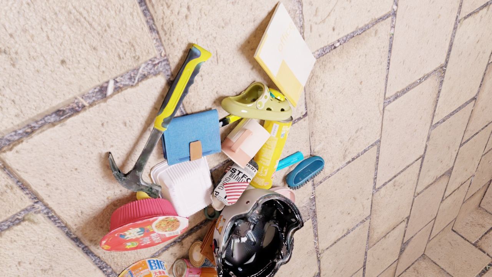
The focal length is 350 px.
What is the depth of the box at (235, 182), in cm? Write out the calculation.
Opposite edges: (252, 159), (215, 210)
Physical span parallel to the image plane ≈ 16.0 cm
Span in pixels = √((252 − 215)² + (210 − 159)²) = 63 px
Distance from the camera = focal length × physical span / span in pixels = 350 × 16.0 / 63 = 88.9 cm
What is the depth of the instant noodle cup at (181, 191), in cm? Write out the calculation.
Opposite edges: (152, 180), (212, 181)
Physical span parallel to the image plane ≈ 14.4 cm
Span in pixels = √((212 − 152)² + (181 − 180)²) = 60 px
Distance from the camera = focal length × physical span / span in pixels = 350 × 14.4 / 60 = 84.0 cm
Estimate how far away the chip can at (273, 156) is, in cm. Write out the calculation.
Opposite edges: (278, 121), (256, 188)
Physical span parallel to the image plane ≈ 18.7 cm
Span in pixels = √((278 − 256)² + (188 − 121)²) = 71 px
Distance from the camera = focal length × physical span / span in pixels = 350 × 18.7 / 71 = 92.2 cm
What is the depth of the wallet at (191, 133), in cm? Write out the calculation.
Opposite edges: (162, 143), (219, 131)
Physical span parallel to the image plane ≈ 13.0 cm
Span in pixels = √((219 − 162)² + (143 − 131)²) = 58 px
Distance from the camera = focal length × physical span / span in pixels = 350 × 13.0 / 58 = 78.4 cm
